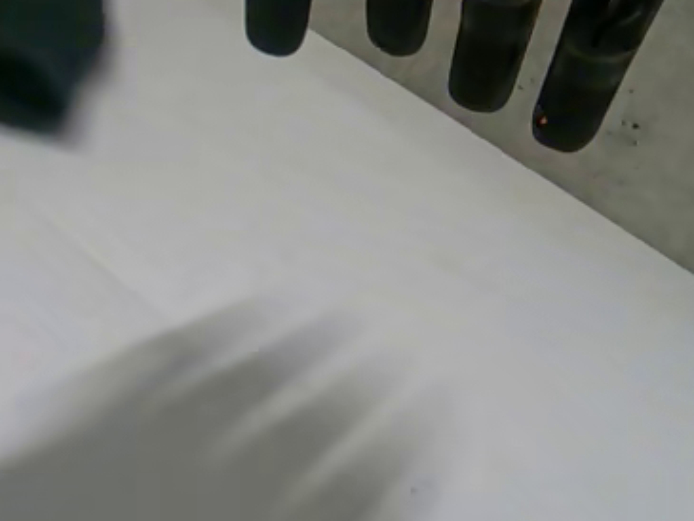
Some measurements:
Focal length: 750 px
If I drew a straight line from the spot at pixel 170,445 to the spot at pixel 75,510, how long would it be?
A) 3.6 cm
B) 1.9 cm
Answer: A
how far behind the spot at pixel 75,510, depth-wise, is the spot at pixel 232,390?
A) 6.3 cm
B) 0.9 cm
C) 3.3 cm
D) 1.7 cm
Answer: A
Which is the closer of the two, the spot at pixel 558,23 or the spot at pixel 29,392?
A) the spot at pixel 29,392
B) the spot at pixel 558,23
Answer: A
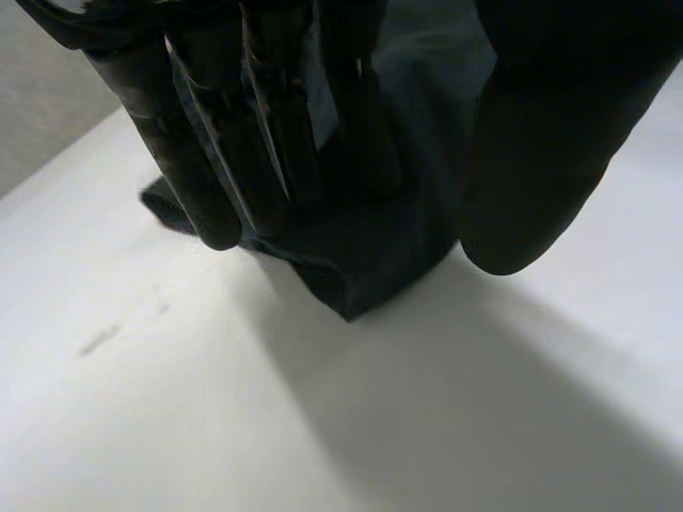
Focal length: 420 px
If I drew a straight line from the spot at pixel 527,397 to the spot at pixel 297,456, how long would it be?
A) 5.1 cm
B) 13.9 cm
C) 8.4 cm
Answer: C
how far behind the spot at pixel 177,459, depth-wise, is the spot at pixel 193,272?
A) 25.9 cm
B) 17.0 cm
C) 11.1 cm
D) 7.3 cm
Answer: D
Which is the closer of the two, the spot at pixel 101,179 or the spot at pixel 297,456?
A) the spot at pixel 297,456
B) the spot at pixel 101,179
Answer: A
